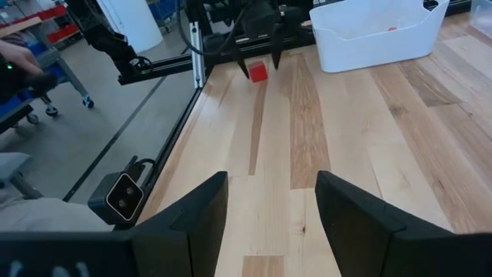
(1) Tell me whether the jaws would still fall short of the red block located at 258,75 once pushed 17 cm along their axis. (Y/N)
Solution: Y
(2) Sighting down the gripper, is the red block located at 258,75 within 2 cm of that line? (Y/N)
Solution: Y
